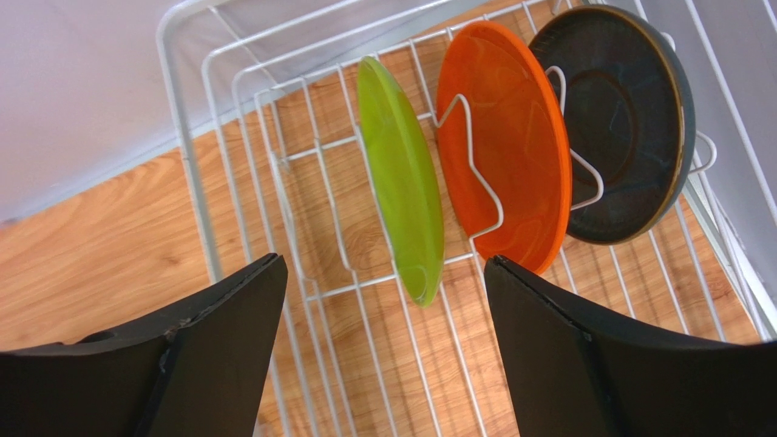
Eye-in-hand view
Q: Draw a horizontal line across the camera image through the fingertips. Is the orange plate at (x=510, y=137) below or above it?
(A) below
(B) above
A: B
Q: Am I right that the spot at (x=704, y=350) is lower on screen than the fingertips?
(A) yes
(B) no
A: A
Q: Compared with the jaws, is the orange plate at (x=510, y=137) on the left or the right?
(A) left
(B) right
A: B
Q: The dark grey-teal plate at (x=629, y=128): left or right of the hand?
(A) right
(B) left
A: A
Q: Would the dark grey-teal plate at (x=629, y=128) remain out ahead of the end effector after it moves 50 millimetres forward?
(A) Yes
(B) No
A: A
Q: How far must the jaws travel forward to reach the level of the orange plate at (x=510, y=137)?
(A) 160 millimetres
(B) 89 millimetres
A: B
